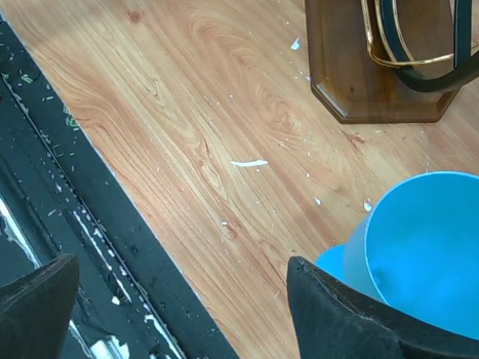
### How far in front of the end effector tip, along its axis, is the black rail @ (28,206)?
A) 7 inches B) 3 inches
A) 7 inches

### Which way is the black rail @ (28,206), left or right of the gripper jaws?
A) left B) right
A) left

